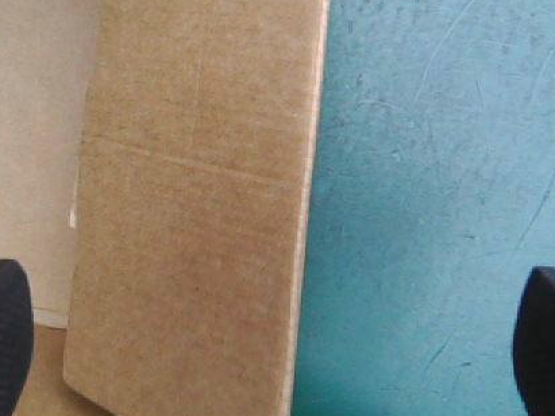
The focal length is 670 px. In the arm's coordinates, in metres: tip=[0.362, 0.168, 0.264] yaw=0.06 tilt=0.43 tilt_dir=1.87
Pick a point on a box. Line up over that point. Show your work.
Box: at (138, 52)
Spot straight below the gripper: (292, 268)
Offset right in the picture ≈ -0.053 m
Offset up in the picture ≈ 0.063 m
Picture right, in the arm's axes = (cos(yaw), sin(yaw)) = (cos(0.06), sin(0.06)) = (0.998, 0.060)
Picture up, in the arm's axes = (-sin(yaw), cos(yaw)) = (-0.060, 0.998)
Move = offset right × picture right + offset up × picture up = -0.053 × (0.998, 0.060) + 0.063 × (-0.060, 0.998) = (-0.057, 0.060) m
New position = tip + move = (0.362, 0.168) + (-0.057, 0.060) = (0.305, 0.228) m
Length of the move = √((-0.057)² + 0.060²) = 0.083 m
Lined up before moving (within 0.02 m)? 0.083 ≥ 0.02, so no
